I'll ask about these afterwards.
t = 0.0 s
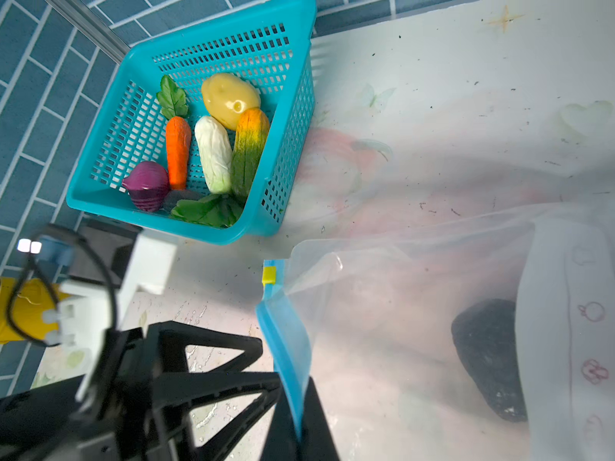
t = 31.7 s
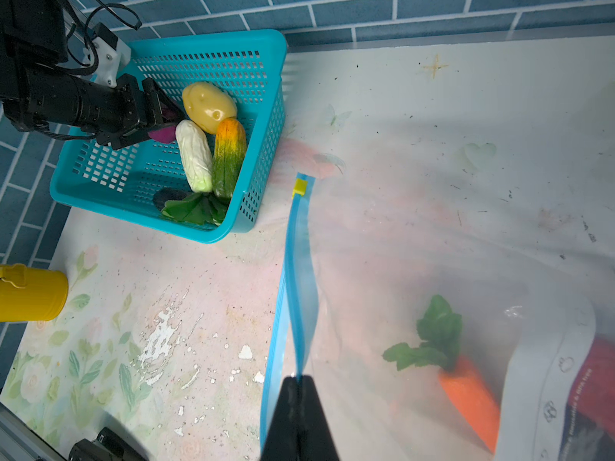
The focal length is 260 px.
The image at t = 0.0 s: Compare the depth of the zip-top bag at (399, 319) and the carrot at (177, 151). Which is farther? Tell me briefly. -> The carrot is the more distant one.
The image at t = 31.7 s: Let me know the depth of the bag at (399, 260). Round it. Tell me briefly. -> 33 centimeters or so.
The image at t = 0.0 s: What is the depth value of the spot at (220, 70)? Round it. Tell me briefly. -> Roughly 39 centimeters.
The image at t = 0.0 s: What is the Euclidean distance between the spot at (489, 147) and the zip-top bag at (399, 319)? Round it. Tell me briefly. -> Close to 18 centimeters.
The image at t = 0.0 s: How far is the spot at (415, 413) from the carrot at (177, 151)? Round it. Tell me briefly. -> roughly 46 centimeters
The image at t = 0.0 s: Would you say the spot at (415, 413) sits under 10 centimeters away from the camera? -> No.
